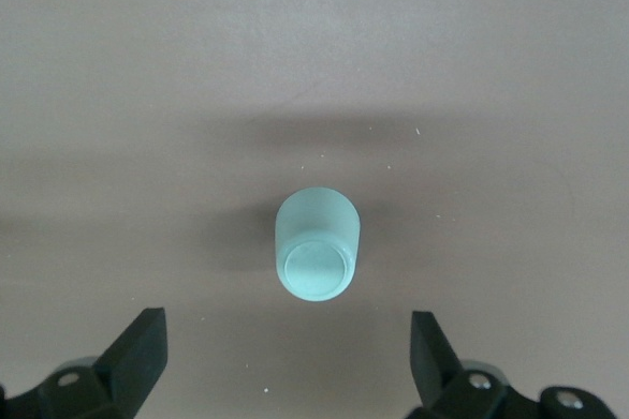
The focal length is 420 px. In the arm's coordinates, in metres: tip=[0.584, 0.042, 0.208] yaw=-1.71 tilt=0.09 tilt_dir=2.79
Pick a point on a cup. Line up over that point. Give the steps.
Cup: pixel (318, 247)
Where the gripper would land: (309, 192)
Gap right in the picture: about 0.008 m
Gap up in the picture: about -0.021 m
Picture right, in the arm's axes = (cos(yaw), sin(yaw)) = (cos(-1.71), sin(-1.71)) = (-0.139, -0.990)
Picture up, in the arm's axes = (-sin(yaw), cos(yaw)) = (0.990, -0.139)
Move = gap right * picture right + gap up * picture up = 0.008 * (-0.139, -0.990) + (-0.021) * (0.990, -0.139) = (-0.022, -0.005) m
New position = tip + move = (0.584, 0.042) + (-0.022, -0.005) = (0.562, 0.037) m
Distance to move = sqrt((-0.022)^2 + (-0.005)^2) = 0.023 m
Lined up before moving (within 0.02 m)? 0.023 >= 0.02, so no
